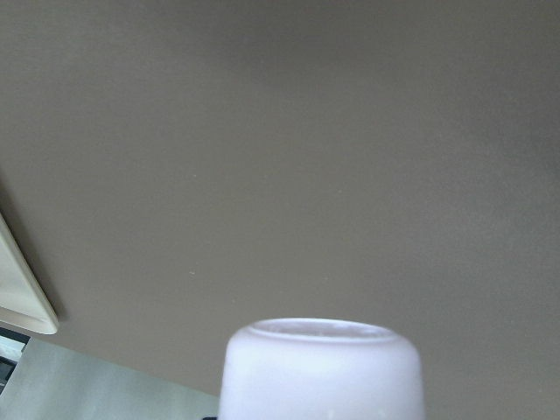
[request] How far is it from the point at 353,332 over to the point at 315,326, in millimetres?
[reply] Straight-line distance, the point at 353,332 to the point at 315,326: 13 mm.
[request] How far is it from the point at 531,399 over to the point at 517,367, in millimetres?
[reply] Straight-line distance, the point at 531,399 to the point at 517,367: 60 mm.
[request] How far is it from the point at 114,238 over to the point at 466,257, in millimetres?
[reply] Straight-line distance, the point at 114,238 to the point at 466,257: 248 mm.
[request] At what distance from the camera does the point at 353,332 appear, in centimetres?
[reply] The camera sees the point at 353,332 at a depth of 13.0 cm.
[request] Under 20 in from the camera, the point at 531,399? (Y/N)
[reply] Y
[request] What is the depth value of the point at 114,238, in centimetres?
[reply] The point at 114,238 has a depth from the camera of 31.2 cm.
